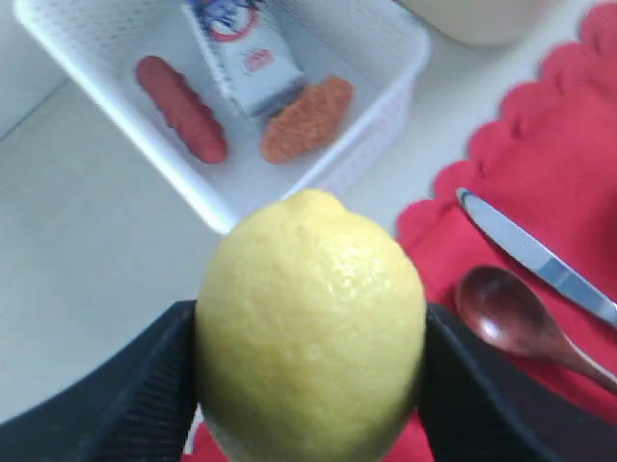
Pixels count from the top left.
Camera-to-basket near (317, 144) range? (in cm) Digits only.

30.5

I'd like to know the distance between the small carton near (241, 54) and the yellow lemon near (311, 331). (in cm) Digits only.

24.3

10 centimetres — is the small carton near (241, 54) closer than that to the camera?

No.

